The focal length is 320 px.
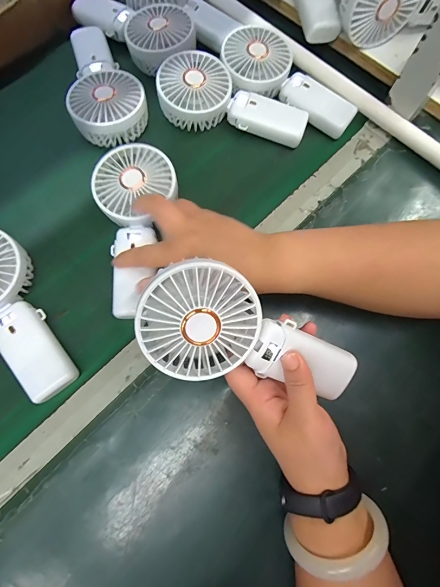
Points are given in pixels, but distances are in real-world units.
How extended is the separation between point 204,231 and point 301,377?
149 millimetres

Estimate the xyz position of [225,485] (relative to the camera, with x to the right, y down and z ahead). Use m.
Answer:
(0.005, 0.173, 0.291)

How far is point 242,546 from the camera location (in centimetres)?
27.8

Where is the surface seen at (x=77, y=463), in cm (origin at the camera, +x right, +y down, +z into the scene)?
(-12.6, 15.1, 28.6)

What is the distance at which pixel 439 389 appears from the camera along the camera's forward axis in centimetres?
32.7

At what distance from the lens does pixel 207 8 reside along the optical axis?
429 mm

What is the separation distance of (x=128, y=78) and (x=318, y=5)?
251 mm

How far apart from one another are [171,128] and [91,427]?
351 mm

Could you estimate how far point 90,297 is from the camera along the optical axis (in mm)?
345

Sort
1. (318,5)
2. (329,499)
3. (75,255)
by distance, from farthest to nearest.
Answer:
(318,5) → (75,255) → (329,499)

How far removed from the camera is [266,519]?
0.283 meters

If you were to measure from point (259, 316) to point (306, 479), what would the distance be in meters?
0.123

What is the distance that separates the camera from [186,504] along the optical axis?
28.5cm

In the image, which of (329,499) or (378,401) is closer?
(329,499)

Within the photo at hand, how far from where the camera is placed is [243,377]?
257mm

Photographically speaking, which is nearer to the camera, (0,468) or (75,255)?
(0,468)

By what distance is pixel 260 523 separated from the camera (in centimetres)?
28.3

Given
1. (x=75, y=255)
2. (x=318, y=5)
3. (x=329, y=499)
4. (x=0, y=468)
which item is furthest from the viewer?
(x=318, y=5)

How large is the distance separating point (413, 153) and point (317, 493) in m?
0.386

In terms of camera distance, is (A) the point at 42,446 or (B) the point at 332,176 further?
(B) the point at 332,176

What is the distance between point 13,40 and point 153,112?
0.678 ft

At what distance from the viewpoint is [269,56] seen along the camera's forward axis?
1.294 feet

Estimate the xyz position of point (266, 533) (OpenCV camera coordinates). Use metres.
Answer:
(0.040, 0.208, 0.281)
